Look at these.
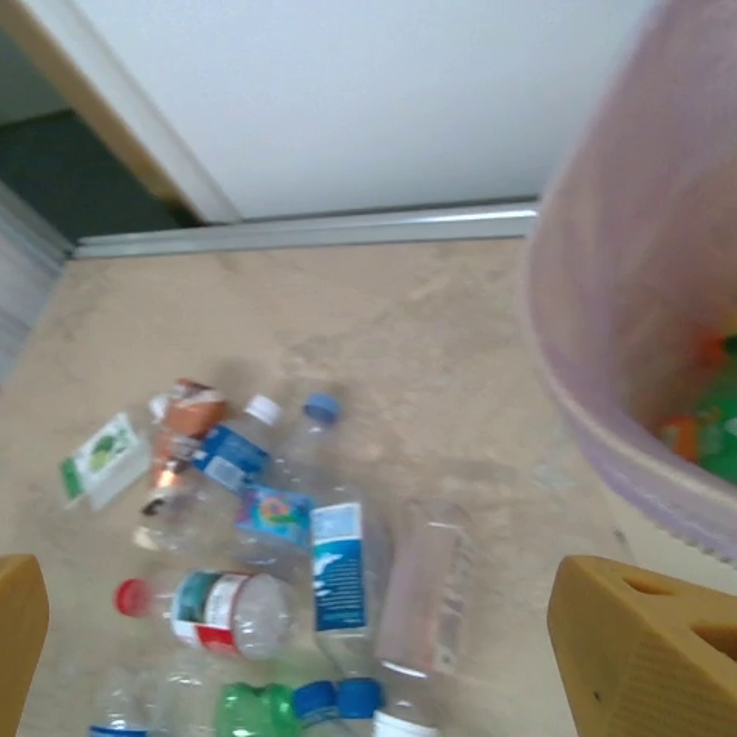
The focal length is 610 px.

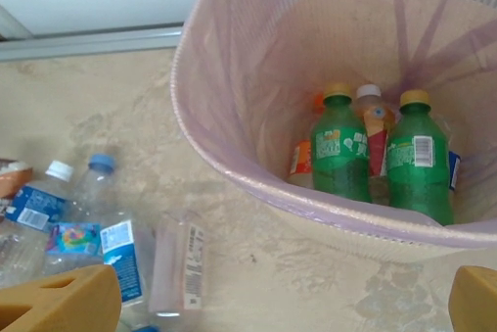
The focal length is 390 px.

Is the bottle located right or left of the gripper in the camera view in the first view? left
